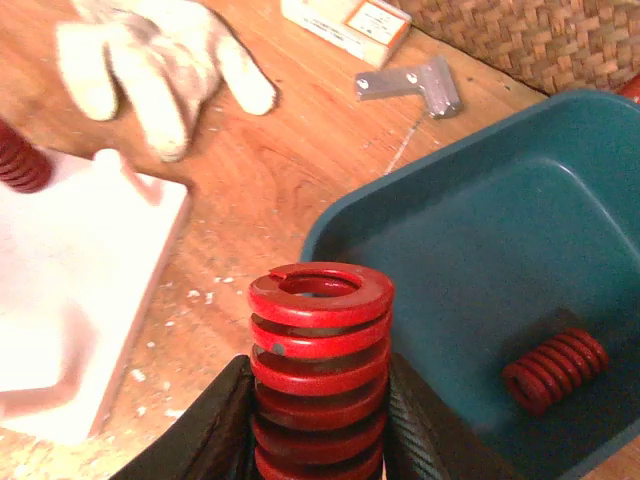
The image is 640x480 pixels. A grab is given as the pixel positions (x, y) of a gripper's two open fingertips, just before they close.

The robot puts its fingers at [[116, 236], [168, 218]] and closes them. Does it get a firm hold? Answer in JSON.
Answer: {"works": false, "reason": "misses"}

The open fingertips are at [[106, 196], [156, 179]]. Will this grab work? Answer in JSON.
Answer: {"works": true}

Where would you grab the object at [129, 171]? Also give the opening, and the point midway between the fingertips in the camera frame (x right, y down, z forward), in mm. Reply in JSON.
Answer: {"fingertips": [[104, 206], [155, 167]], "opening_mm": 35, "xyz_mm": [-106, -30, 221]}

